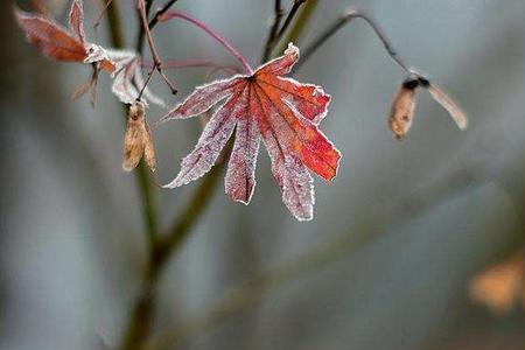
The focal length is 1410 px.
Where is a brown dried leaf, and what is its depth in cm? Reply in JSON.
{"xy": [50, 37], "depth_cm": 49.7}
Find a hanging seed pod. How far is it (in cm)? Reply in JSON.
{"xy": [138, 139], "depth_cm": 44.4}
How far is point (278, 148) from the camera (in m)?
0.447
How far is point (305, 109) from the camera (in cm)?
44.4
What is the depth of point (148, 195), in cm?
59.3
